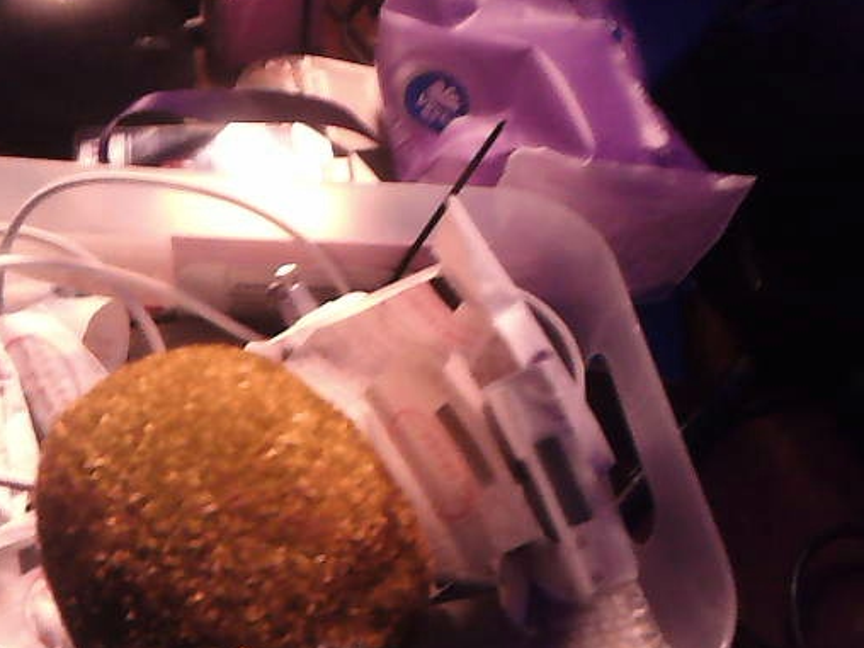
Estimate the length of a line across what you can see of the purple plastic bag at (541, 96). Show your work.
Actual size ≈ 15.7 cm
Opposite edges: (380, 15), (741, 197)
Size in the image = √((741 − 380)² + (197 − 15)²) = 404 px
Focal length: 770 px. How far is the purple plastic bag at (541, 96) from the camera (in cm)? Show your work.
Distance from the camera = focal length × actual size / size in the image = 770 × 15.7 / 404 = 29.9 cm
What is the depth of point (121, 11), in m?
0.319
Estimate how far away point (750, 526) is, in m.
0.281
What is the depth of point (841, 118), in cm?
44.6
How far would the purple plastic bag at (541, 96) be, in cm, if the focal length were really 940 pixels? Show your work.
Distance from the camera = focal length × actual size / size in the image = 940 × 15.7 / 404 = 36.5 cm
